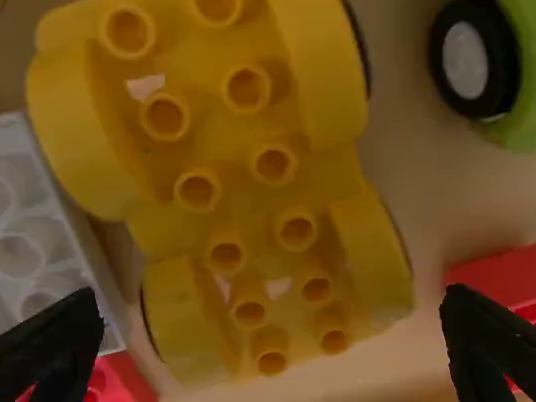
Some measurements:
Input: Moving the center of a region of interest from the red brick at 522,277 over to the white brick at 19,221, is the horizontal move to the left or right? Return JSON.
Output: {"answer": "left"}
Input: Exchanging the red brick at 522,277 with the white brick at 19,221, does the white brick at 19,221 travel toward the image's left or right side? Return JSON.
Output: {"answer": "right"}
